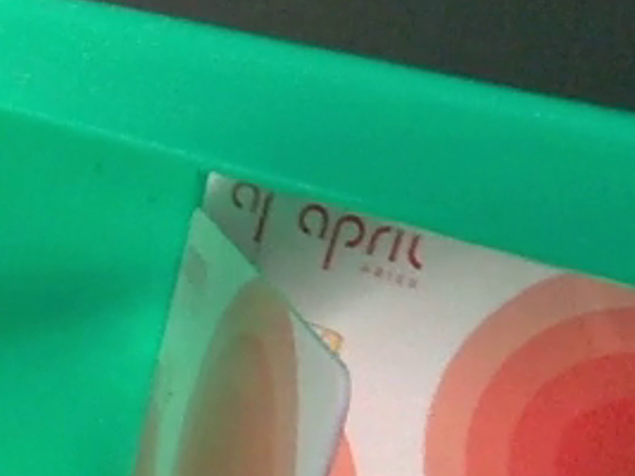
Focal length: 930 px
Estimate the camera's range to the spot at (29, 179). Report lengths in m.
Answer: 0.11 meters
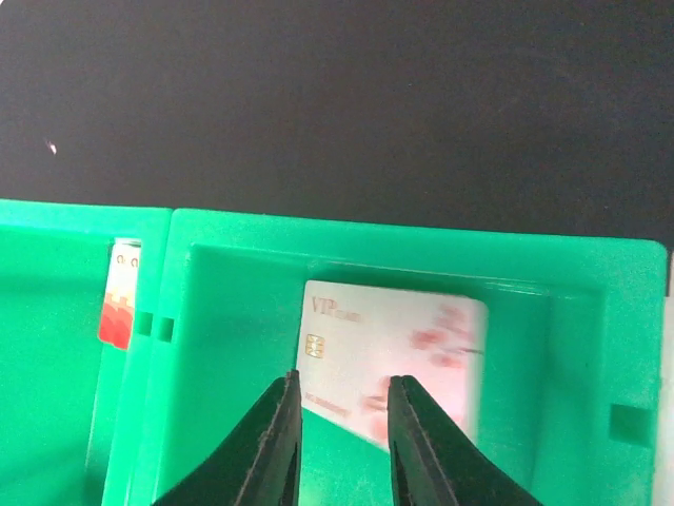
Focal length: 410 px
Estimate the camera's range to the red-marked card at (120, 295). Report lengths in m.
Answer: 0.22 meters
